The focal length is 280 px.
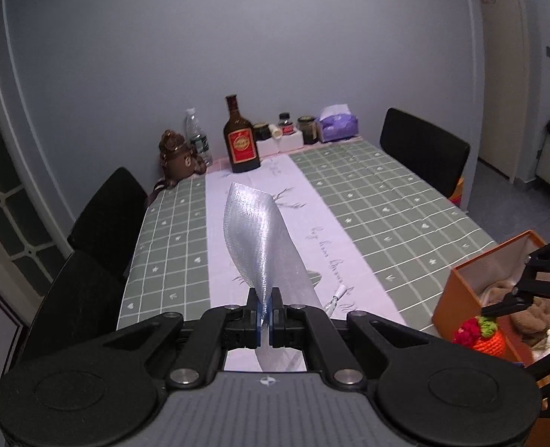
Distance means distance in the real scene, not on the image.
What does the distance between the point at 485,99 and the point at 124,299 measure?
297.4 centimetres

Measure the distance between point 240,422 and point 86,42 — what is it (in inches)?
43.73

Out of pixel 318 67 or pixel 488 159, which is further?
pixel 488 159

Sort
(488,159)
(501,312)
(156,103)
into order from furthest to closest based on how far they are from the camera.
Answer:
(488,159)
(156,103)
(501,312)

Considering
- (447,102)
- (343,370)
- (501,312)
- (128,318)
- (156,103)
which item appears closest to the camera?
(343,370)

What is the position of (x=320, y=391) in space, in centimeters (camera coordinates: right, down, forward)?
(1.1, 3.8, 5.5)

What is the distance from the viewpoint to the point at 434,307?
1.288 feet

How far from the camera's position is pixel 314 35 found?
0.84 meters

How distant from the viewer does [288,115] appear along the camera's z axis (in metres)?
0.95

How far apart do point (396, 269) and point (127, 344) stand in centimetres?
48.5

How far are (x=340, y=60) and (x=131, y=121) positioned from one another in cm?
80.1

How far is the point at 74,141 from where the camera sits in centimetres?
83.2

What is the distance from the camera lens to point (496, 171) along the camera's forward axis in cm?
202.9

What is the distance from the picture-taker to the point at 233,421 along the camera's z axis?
4.5cm

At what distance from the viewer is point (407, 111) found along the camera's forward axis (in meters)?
1.08

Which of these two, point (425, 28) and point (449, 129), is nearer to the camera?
point (425, 28)

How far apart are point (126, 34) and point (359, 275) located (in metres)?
1.00

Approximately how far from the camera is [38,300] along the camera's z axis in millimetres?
1197

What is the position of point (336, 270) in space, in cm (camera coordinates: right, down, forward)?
(11.2, 8.6, 50.0)

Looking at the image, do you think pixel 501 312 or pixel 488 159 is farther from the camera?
pixel 488 159

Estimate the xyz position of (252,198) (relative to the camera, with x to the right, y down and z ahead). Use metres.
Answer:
(-0.014, -0.015, 0.173)

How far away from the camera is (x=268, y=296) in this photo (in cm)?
13.0

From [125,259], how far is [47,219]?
29.55 inches
